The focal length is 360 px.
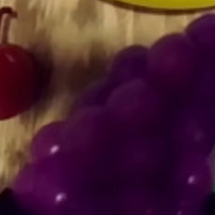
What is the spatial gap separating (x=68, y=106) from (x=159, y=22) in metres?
0.08

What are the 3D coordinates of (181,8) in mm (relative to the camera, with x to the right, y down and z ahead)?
(43, -57, 200)

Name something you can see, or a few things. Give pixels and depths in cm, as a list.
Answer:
- round wooden board [63,24]: 23.3 cm
- small red fruit [0,81]: 20.3 cm

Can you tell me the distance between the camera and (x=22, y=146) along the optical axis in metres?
0.26

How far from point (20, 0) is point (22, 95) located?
7.0 cm

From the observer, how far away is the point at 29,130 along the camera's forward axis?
0.830 ft

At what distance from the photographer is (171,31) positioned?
222 millimetres

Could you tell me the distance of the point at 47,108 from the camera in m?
0.25

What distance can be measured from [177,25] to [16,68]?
10.3 centimetres

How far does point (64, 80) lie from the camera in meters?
0.24

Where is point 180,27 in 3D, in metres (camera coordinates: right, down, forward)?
(0.046, -0.051, 0.220)

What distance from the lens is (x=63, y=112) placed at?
0.24 metres

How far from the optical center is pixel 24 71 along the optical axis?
21.2 centimetres

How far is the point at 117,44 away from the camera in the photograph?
23.0 centimetres
